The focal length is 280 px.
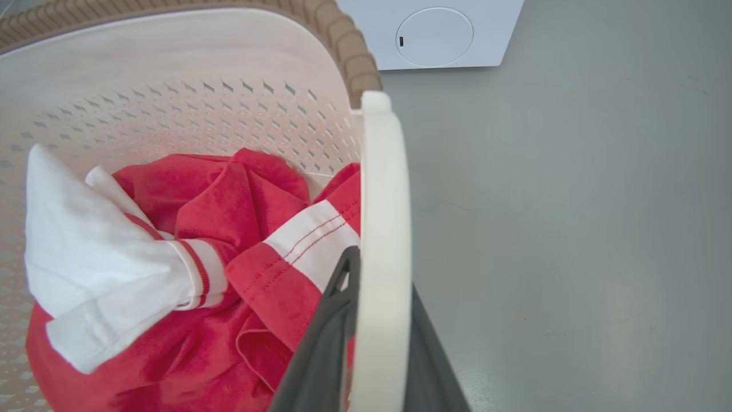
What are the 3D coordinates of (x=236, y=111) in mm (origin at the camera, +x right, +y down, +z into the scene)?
(-90, -66, 193)

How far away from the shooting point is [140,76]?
17.4 cm

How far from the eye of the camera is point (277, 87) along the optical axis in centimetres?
17.4

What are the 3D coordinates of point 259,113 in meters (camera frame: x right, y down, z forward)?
(-0.073, -0.064, 0.191)

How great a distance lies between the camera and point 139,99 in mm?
186

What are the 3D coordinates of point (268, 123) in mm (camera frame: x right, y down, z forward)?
(-68, -57, 196)

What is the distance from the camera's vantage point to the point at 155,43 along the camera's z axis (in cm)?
16.0

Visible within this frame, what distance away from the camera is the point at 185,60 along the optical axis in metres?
0.169

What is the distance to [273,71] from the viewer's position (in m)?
0.167

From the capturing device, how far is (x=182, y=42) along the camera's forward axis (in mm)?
159

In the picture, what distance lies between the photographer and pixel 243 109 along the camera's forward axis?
7.55 inches

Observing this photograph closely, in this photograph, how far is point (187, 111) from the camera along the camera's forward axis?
0.194 metres
